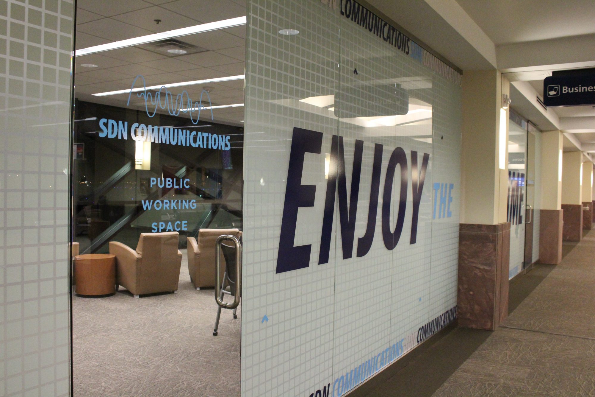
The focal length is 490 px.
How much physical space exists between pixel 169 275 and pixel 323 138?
1286 mm

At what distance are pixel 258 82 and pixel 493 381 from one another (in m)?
3.17

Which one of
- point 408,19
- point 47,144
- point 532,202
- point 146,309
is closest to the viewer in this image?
point 47,144

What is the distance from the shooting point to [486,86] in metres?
5.73

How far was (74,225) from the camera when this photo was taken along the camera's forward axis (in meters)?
1.92

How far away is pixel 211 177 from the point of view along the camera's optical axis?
249cm

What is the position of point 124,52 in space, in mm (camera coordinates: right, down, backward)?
(-749, -633, -2143)

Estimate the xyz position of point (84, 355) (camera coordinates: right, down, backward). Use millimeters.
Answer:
(-976, 721, -2271)

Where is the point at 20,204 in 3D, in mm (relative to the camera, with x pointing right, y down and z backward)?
(-891, 18, -1590)

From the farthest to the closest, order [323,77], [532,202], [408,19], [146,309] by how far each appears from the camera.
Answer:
[532,202], [408,19], [323,77], [146,309]

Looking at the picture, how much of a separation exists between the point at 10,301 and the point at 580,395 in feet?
13.3

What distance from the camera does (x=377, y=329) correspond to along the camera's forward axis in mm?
4035

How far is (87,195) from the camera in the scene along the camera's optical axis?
80.2 inches

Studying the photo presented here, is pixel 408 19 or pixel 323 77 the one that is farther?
pixel 408 19

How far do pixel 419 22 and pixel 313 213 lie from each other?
2.06m

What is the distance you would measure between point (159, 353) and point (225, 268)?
2.35 feet

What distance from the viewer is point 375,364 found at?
13.3 feet

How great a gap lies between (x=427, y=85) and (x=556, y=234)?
7.96m

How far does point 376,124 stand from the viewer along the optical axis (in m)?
3.87

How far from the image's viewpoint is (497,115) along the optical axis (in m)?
5.71

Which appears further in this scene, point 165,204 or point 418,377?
point 418,377

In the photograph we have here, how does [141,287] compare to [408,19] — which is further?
[408,19]

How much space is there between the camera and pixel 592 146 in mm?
15305
